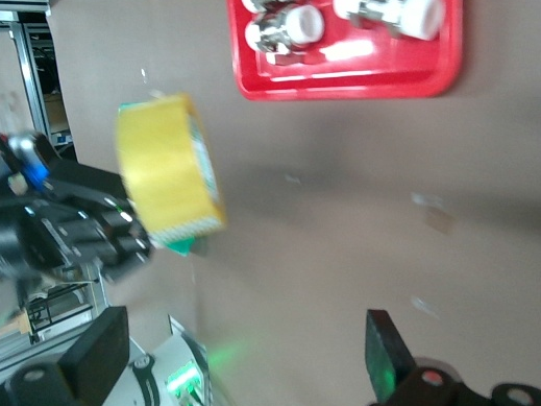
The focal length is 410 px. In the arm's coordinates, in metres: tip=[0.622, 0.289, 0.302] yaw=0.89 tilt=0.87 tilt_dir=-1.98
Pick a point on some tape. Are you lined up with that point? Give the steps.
Tape: at (166, 176)
Going straight down, the gripper lands at: (519, 162)
Gap right in the picture ≈ -0.139 m
Gap up in the picture ≈ 0.016 m (measured in the arm's xy plane; from this camera angle, the point appears below the landing spot)
Picture right, in the arm's axes = (cos(yaw), sin(yaw)) = (cos(0.89), sin(0.89)) = (0.629, 0.777)
Picture up, in the arm's axes = (-sin(yaw), cos(yaw)) = (-0.777, 0.629)
Move = gap right × picture right + gap up × picture up = -0.139 × (0.629, 0.777) + 0.016 × (-0.777, 0.629) = (-0.100, -0.098) m
Goal = tip + move = (0.622, 0.289) + (-0.100, -0.098) = (0.522, 0.191) m
Length of the move = √((-0.100)² + (-0.098)²) = 0.140 m
Lined up (within 0.02 m)? 0.140 ≥ 0.02, so no
